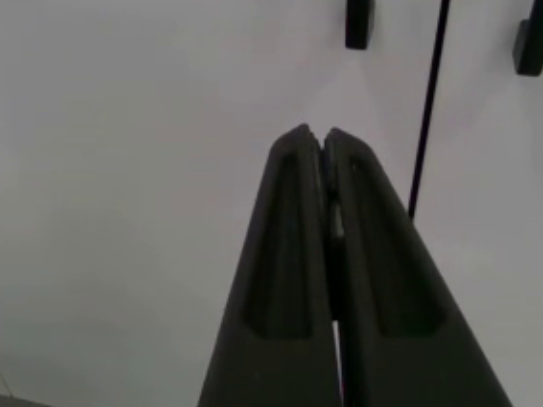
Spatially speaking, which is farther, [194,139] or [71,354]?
[71,354]

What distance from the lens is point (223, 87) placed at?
0.339 metres

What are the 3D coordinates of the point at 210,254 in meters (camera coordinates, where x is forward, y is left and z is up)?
(0.430, 0.041, -0.035)

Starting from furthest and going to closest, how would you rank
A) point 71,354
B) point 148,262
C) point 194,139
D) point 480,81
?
1. point 71,354
2. point 148,262
3. point 194,139
4. point 480,81

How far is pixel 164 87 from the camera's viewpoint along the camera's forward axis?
1.146 feet

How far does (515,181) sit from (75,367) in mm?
431

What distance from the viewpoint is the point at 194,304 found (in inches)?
18.62

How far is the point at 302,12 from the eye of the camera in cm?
29.7

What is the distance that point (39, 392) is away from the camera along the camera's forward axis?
64.3 cm

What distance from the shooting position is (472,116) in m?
0.310

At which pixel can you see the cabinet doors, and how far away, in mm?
[146, 110], 364 mm

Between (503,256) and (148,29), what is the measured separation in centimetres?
23.4

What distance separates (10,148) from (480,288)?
314 mm

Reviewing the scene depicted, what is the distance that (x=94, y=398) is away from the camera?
2.023 feet

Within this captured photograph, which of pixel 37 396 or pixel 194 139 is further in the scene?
pixel 37 396

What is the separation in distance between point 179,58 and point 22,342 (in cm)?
37.2

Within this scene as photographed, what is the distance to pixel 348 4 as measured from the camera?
0.267 meters

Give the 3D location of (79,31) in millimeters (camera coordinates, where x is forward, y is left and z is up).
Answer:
(341, 104, 93)
